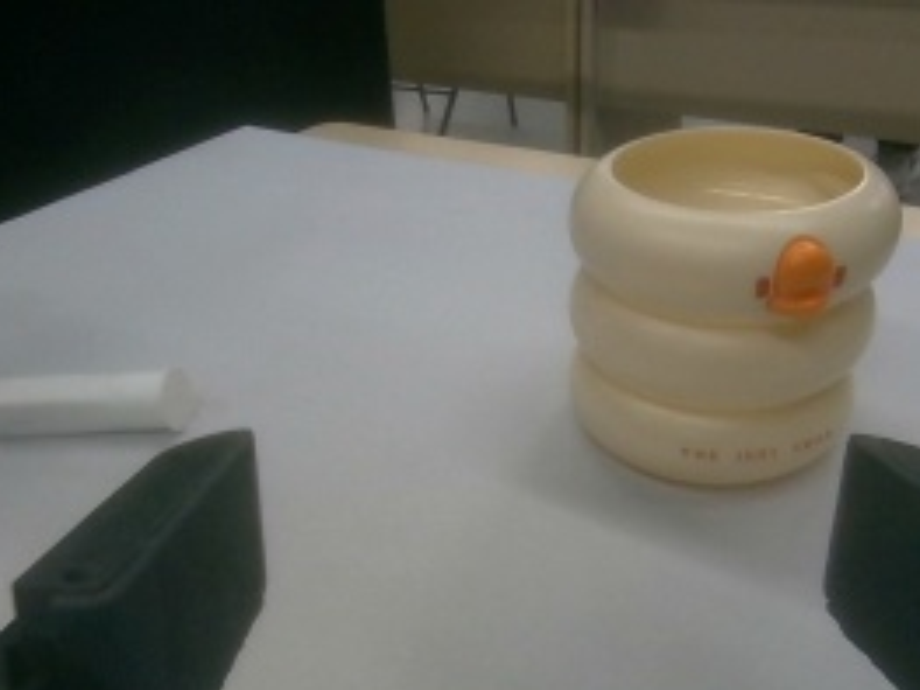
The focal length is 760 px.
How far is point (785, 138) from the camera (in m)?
0.266
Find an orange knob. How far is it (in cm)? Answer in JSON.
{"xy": [799, 274], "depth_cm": 21.0}
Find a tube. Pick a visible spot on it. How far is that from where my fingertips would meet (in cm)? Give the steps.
Where the fingertips would meet: pixel (534, 464), depth ≈ 11.2 cm
Tube: pixel (82, 404), depth ≈ 31.3 cm
Forward = object depth - fingertip depth = 31.3 - 11.2 = 20.1 cm
Right of the fingertips ≈ -17.1 cm
Down from the fingertips ≈ -1.3 cm
Straight-line distance = √(forward² + right² + down²) = √(20.1² + (-17.1)² + (-1.3)²) = 26.4 cm
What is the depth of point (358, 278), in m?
0.421
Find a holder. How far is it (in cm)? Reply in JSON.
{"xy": [729, 306], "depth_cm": 22.2}
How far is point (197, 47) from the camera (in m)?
1.013
